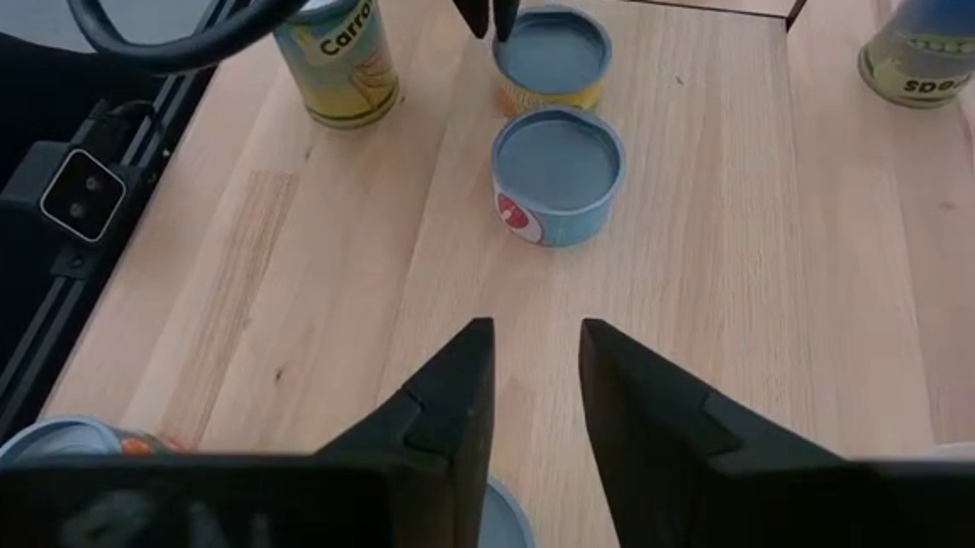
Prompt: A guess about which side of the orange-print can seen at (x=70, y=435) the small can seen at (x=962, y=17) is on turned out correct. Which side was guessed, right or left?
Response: right

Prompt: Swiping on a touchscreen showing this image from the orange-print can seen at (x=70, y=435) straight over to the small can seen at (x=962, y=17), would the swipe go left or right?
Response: right

